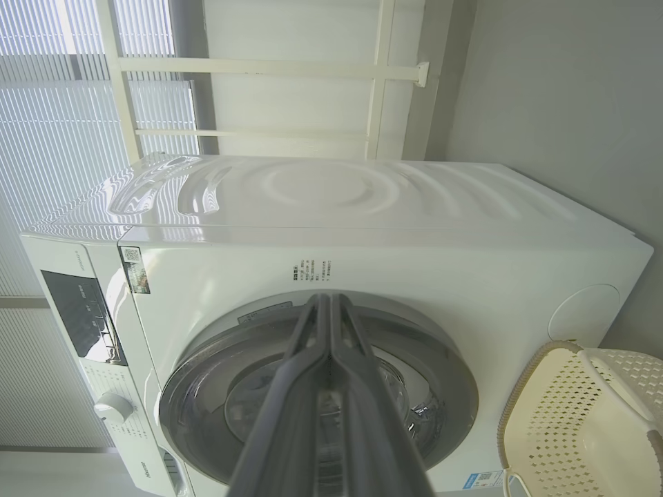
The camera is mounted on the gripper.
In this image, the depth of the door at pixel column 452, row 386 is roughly 18.3 inches.
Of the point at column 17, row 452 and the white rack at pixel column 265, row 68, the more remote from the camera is the point at column 17, row 452.
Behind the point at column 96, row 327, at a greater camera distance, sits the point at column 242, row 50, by 23.9 inches.
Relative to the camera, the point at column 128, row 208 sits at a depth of 18.1 inches.
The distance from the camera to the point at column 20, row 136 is 47.5 inches.
